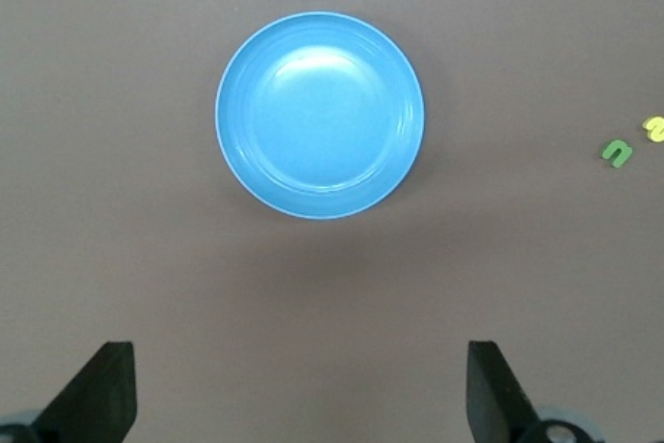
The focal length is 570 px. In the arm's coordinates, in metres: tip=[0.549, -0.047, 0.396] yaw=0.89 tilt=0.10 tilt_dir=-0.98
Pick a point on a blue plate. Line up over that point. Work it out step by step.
Blue plate: pixel (321, 114)
Going straight down, the gripper lands at: (339, 130)
Error right in the picture ≈ -0.017 m
Error up in the picture ≈ 0.016 m
Picture right, in the arm's axes = (cos(yaw), sin(yaw)) = (cos(0.89), sin(0.89)) = (0.629, 0.777)
Picture up, in the arm's axes = (-sin(yaw), cos(yaw)) = (-0.777, 0.629)
Move = error right × picture right + error up × picture up = -0.017 × (0.629, 0.777) + 0.016 × (-0.777, 0.629) = (-0.023, -0.003) m
Goal = tip + move = (0.549, -0.047) + (-0.023, -0.003) = (0.526, -0.050) m
Length of the move = √((-0.023)² + (-0.003)²) = 0.023 m
Lined up before moving (within 0.02 m)? 0.023 ≥ 0.02, so no
